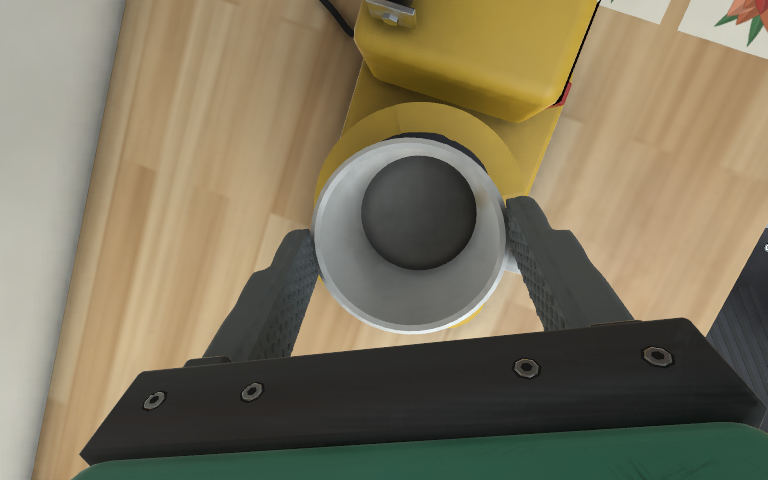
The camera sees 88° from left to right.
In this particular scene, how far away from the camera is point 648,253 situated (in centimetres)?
36.0

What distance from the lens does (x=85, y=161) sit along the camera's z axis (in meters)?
0.399

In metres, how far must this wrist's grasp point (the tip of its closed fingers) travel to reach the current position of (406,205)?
0.086

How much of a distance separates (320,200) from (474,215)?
11.7cm

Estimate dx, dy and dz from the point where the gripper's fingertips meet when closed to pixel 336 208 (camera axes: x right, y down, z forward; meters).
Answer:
(-0.032, -0.012, 0.019)

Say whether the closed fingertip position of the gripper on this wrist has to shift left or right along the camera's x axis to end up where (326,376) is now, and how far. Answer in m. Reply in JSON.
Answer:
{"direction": "left", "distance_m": 0.021}

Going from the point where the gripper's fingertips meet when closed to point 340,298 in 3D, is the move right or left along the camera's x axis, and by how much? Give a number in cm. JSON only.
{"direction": "left", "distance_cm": 2.8}

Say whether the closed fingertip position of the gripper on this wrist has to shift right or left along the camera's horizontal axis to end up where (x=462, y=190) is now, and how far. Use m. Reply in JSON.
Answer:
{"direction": "right", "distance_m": 0.038}

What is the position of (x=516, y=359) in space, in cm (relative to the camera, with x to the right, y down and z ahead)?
(2.3, 2.1, 7.0)

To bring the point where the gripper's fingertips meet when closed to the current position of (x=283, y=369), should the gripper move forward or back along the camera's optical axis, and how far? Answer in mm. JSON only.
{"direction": "back", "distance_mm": 85}

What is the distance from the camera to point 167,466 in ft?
0.212

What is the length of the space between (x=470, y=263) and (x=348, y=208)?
7.0 cm

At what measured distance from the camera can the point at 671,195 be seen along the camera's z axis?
350 mm

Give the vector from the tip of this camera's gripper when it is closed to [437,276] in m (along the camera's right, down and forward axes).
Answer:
(0.021, 0.023, 0.066)

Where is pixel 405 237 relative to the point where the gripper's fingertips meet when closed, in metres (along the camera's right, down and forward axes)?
(0.004, 0.001, 0.087)

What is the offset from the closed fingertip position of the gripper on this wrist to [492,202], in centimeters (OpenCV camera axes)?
(3.2, -1.2, -1.2)

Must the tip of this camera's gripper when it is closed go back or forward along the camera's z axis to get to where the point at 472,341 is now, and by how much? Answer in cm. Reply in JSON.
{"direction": "back", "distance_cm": 8.9}

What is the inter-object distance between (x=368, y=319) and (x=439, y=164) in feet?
0.380

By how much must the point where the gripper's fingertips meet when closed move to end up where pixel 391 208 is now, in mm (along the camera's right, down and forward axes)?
(-5, -18, 85)

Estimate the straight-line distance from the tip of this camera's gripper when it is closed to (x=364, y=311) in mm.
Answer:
37
